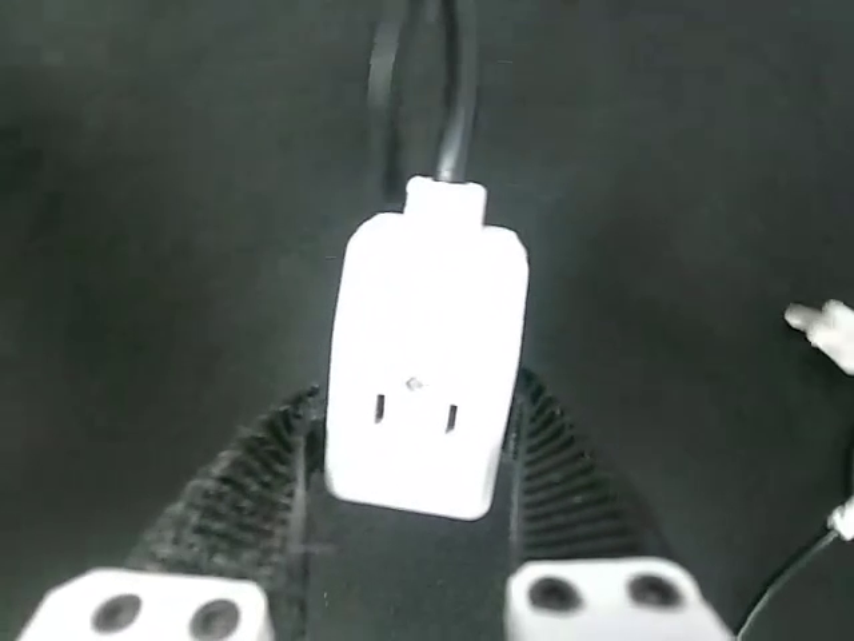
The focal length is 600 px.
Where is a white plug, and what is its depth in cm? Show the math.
Location: (434, 281)
Edge pixels: (334, 334), (518, 357)
Span in the image = sqrt((518 - 334)**2 + (357 - 334)**2) = 185 px
Physical span ~ 3.7 cm
Depth = focal length * physical span / span in the image = 600 * 3.7 / 185 = 12.0 cm
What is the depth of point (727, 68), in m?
0.204
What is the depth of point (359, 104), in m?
0.202
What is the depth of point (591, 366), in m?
0.210
